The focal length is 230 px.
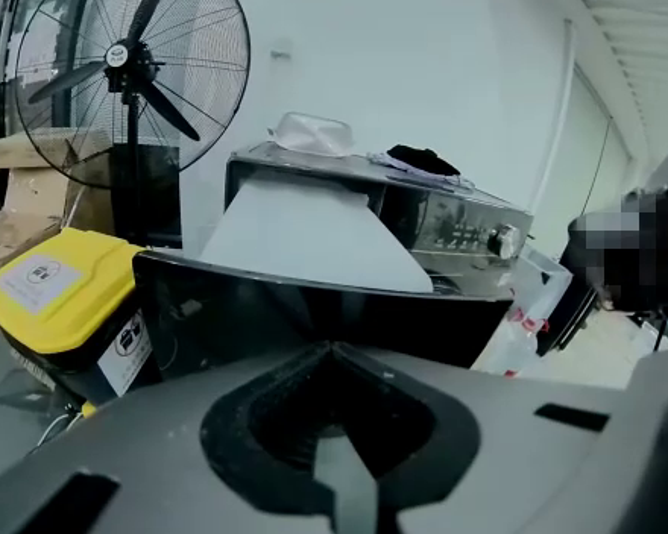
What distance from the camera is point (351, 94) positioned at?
81.8 cm

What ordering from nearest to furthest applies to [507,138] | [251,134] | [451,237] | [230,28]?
[451,237]
[230,28]
[251,134]
[507,138]

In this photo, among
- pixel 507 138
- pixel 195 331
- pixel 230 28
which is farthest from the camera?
pixel 507 138

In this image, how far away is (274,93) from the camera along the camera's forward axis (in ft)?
2.47

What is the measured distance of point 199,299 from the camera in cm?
10.8

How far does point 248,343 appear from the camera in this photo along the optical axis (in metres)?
0.12

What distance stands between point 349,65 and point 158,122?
817mm

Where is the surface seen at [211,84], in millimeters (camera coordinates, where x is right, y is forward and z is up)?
(-393, 526, 566)

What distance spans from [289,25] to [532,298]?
183.6 cm

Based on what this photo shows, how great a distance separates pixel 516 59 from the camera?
0.81 m

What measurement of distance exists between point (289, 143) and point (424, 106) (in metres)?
0.88

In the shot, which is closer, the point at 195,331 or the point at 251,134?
the point at 195,331

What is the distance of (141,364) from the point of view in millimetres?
538

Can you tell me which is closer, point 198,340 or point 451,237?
point 198,340

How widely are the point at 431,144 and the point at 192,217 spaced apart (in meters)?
1.25

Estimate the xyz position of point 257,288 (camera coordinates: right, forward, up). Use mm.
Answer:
(-37, 108, -11)

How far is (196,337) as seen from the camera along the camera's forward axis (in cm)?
11.8

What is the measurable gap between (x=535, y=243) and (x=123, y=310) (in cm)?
251.7

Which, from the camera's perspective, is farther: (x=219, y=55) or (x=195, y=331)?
(x=219, y=55)

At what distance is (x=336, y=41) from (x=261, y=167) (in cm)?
91.1

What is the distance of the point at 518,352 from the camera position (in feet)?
2.92

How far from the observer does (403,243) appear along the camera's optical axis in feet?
1.08

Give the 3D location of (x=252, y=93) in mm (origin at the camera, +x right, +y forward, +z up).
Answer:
(-336, 733, 699)
